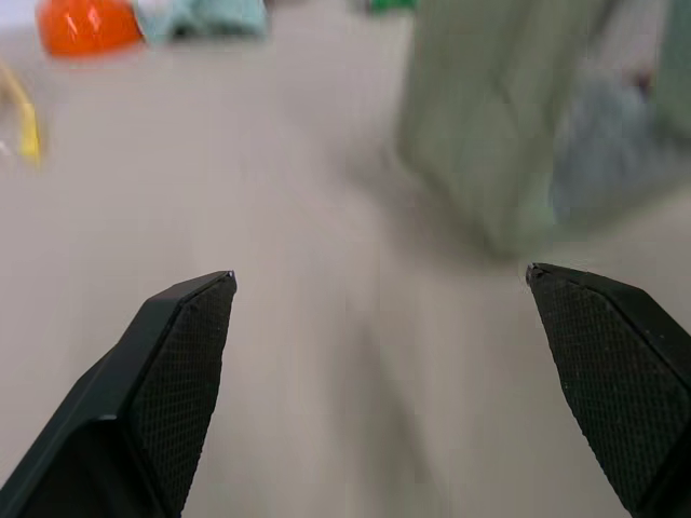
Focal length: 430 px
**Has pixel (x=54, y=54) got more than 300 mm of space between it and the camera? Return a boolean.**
true

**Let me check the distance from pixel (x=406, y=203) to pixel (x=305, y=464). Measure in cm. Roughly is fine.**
About 15 cm, straight-line.

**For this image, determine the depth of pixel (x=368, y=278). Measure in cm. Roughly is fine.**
Maybe 19 cm.

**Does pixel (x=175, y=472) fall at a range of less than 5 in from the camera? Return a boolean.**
true

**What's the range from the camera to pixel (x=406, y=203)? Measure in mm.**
Roughly 236 mm.

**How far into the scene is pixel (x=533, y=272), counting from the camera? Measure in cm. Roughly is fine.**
10 cm or so.

